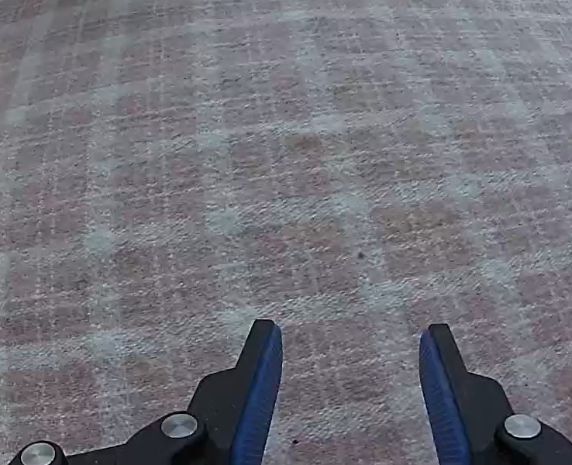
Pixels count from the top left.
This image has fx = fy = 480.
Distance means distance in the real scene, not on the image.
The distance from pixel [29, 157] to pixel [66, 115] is 2.7 centimeters.
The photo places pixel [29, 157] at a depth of 19.0 centimeters.
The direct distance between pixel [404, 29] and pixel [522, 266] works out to 14.1 centimeters.
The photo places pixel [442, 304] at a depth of 16.4 centimeters.
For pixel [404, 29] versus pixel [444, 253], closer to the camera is pixel [444, 253].
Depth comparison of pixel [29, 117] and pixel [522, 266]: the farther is pixel [29, 117].
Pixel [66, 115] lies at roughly 20.1 centimeters from the camera.
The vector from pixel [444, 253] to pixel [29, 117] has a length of 19.6 centimeters.
